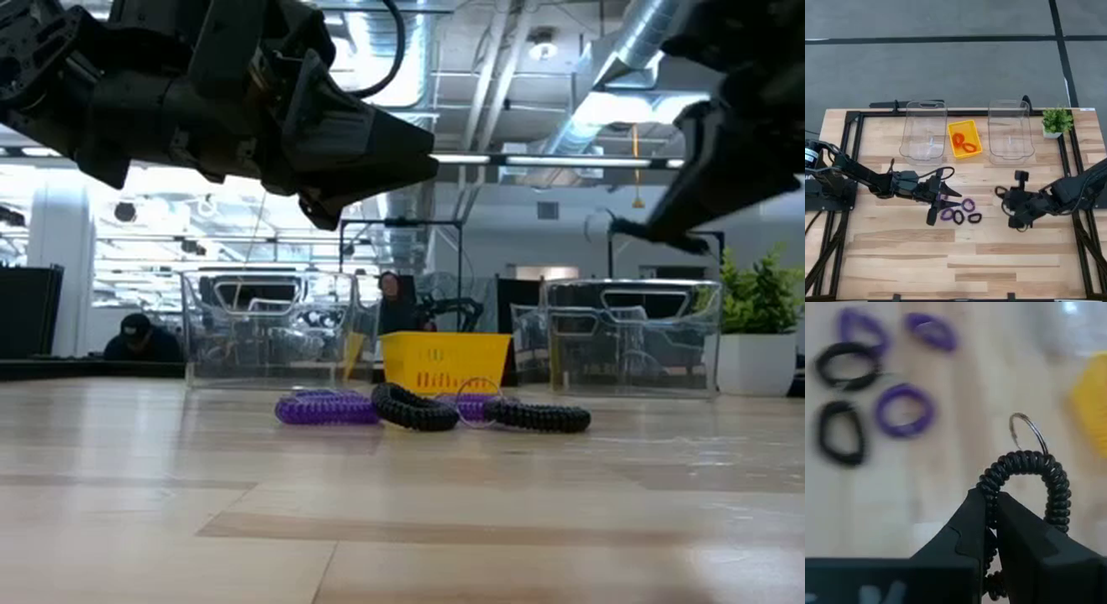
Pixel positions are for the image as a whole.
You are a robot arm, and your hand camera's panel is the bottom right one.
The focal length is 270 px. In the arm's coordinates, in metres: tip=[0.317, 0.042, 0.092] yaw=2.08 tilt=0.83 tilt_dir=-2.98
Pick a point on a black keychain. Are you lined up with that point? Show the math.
Black keychain: at (1024, 483)
Spot straight below the gripper: (926, 534)
Gap right in the picture ≈ 0.090 m
Gap up in the picture ≈ 0.050 m
Picture right, in the arm's axes = (cos(yaw), sin(yaw)) = (cos(2.08), sin(2.08)) = (-0.487, 0.873)
Picture up, in the arm's axes = (-sin(yaw), cos(yaw)) = (-0.873, -0.487)
Move = gap right × picture right + gap up × picture up = 0.090 × (-0.487, 0.873) + 0.050 × (-0.873, -0.487) = (-0.087, 0.054) m
Target = tip + move = (0.317, 0.042) + (-0.087, 0.054) = (0.230, 0.096) m
Distance to move = √((-0.087)² + 0.054²) = 0.102 m
Lined up (within 0.02 m)? 0.102 ≥ 0.02, so no
